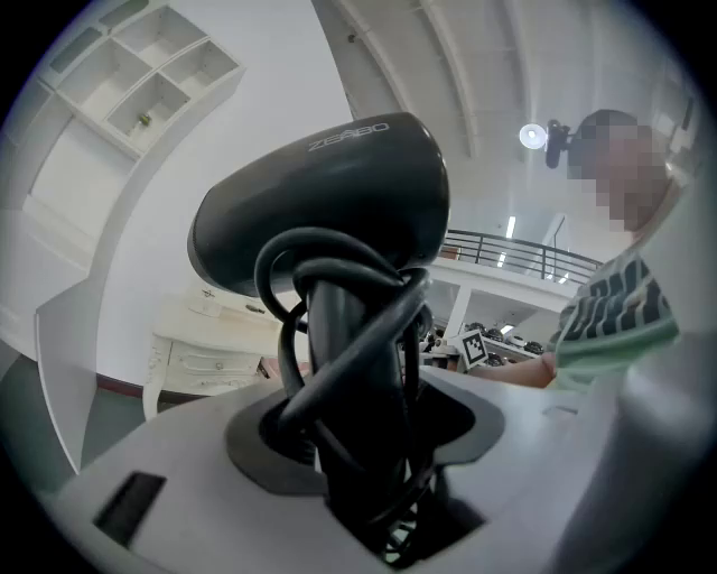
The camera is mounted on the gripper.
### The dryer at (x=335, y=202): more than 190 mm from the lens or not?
no

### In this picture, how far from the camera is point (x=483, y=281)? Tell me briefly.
The range from the camera to point (x=483, y=281) is 2685 mm.

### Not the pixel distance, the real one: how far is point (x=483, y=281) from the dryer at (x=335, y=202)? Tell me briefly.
The actual distance between point (x=483, y=281) and the dryer at (x=335, y=202) is close to 3421 mm.

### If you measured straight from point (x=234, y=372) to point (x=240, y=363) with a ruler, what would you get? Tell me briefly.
Taking depth into account, point (x=234, y=372) and point (x=240, y=363) are 54 mm apart.

